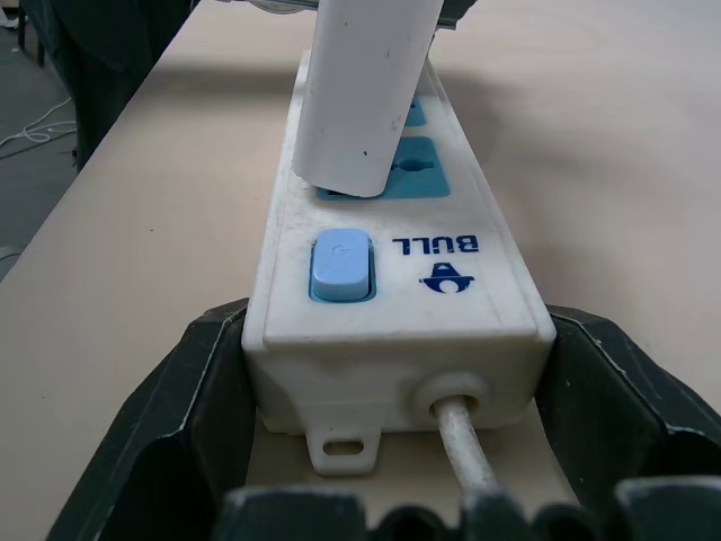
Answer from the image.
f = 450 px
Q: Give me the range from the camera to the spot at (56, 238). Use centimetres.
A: ~15.4 cm
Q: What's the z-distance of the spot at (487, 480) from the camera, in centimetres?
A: ~7.3 cm
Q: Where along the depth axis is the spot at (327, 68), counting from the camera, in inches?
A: ~3.4 in
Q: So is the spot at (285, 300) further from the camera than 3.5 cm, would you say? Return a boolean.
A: true
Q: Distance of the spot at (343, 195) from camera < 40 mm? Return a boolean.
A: false
